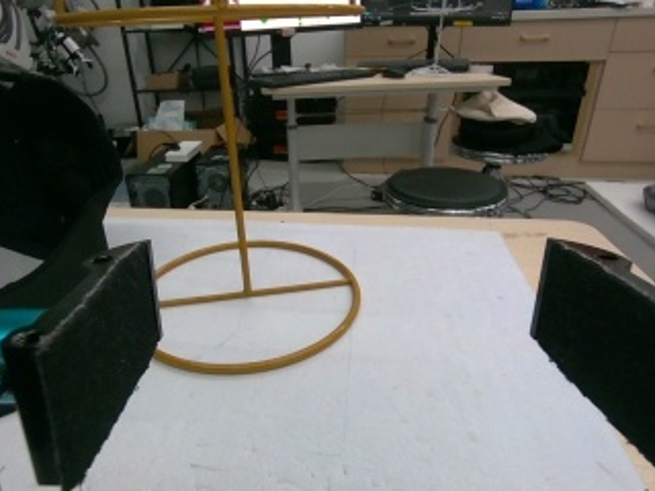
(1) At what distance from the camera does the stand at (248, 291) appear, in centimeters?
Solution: 31 centimeters
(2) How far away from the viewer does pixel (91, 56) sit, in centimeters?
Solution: 295 centimeters
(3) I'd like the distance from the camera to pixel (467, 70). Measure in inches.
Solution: 64 inches
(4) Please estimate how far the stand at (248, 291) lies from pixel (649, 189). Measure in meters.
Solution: 2.25 meters
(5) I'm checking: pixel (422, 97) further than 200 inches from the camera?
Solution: nope
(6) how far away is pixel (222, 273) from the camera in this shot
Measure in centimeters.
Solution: 34 centimeters
